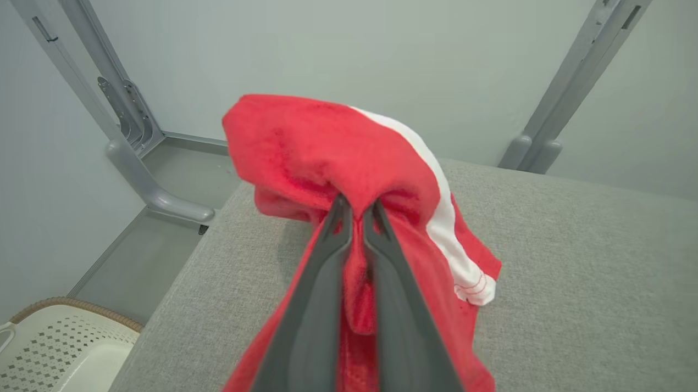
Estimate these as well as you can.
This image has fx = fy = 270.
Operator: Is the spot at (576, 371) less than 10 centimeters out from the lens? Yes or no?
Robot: No.
